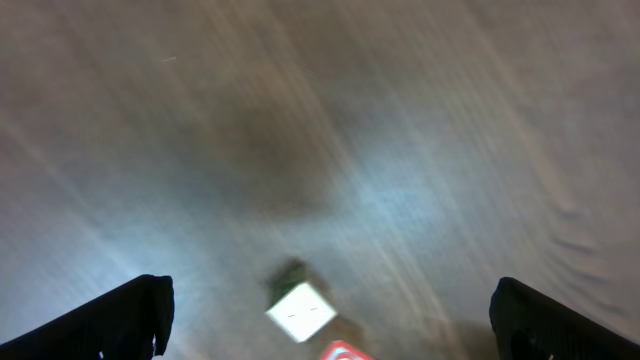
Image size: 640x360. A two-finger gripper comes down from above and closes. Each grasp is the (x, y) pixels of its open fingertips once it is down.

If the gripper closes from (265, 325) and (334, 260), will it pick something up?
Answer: Yes

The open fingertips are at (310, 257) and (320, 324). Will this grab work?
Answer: Yes

